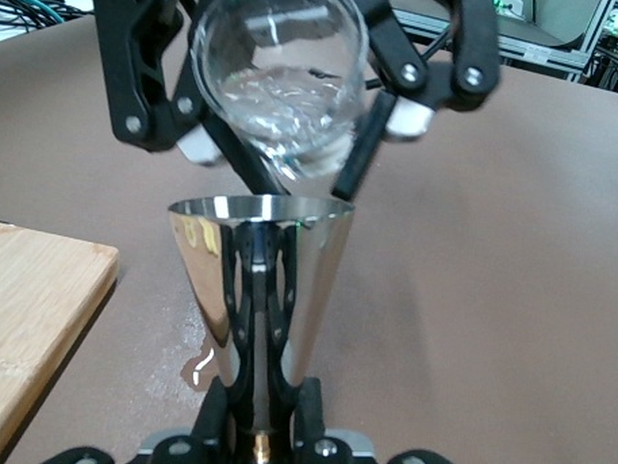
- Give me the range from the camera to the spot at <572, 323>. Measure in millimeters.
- approx. 354 millimeters
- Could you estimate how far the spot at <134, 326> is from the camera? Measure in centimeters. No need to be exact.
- approx. 27 centimeters
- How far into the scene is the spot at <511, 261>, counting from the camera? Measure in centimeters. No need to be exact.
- approx. 41 centimeters
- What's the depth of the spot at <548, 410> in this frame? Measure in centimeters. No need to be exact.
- approx. 28 centimeters
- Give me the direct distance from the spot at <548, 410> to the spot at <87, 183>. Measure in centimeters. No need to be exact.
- approx. 33 centimeters
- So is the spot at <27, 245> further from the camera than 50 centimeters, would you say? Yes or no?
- no
